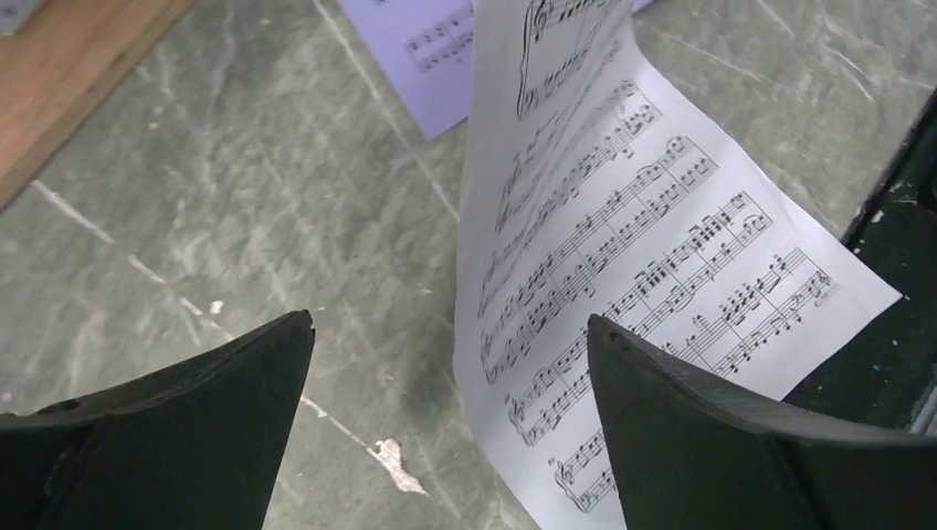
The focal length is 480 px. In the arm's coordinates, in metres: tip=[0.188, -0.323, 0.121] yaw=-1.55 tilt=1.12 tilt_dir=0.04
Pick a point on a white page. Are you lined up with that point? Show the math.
White page: at (632, 225)
Where the gripper would land if it went straight down: (467, 347)
Gap right in the image ≈ 0.088 m
Gap up in the image ≈ 0.064 m
Image right, in the arm's axes = (cos(yaw), sin(yaw)) = (cos(-1.55), sin(-1.55)) = (0.021, -1.000)
Image up, in the arm's axes = (-sin(yaw), cos(yaw)) = (1.000, 0.021)
Move = gap right × image right + gap up × image up = 0.088 × (0.021, -1.000) + 0.064 × (1.000, 0.021) = (0.066, -0.087) m
Goal = tip + move = (0.188, -0.323) + (0.066, -0.087) = (0.254, -0.410) m
Distance to move = √(0.066² + (-0.087)²) = 0.109 m
Lined up (within 0.02 m)? 0.109 ≥ 0.02, so no
